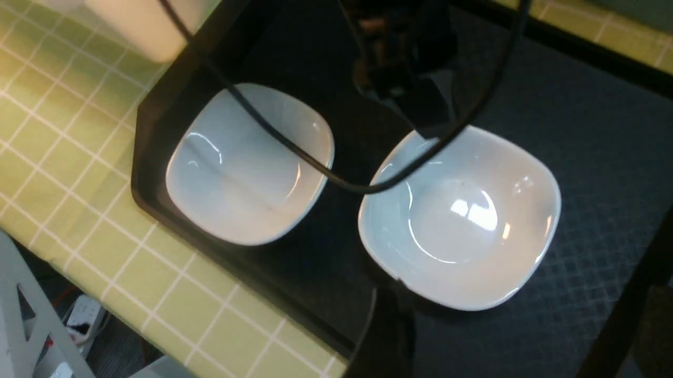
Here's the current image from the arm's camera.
shallower of the spot at pixel (7, 87) and the spot at pixel (621, 240) ... The spot at pixel (621, 240).
the spot at pixel (153, 338) or the spot at pixel (566, 336) farther away ... The spot at pixel (153, 338).
point-to-point distance the spot at pixel (566, 336)–the spot at pixel (621, 240) ... 7.9 cm.
distant one of the spot at pixel (99, 90), the spot at pixel (231, 336) ... The spot at pixel (99, 90).
the spot at pixel (126, 223) z-depth ... 42.0 cm.
